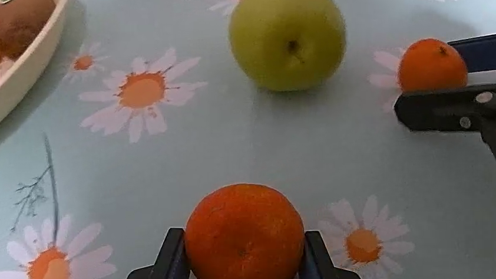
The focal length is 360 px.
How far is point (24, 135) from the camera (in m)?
0.172
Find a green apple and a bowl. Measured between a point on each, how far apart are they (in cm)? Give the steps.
Green apple: pixel (285, 27), depth ≈ 14.4 cm
Bowl: pixel (10, 88), depth ≈ 15.6 cm
Gap in the image plane ≈ 13.8 cm
Depth gap = 15.6 − 14.4 = 1.2 cm
Straight-line distance = √(gap in the image plane² + depth gap²) = √(13.8² + 1.2²) = 13.9 cm
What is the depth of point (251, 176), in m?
0.152
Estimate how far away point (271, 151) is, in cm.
15.9
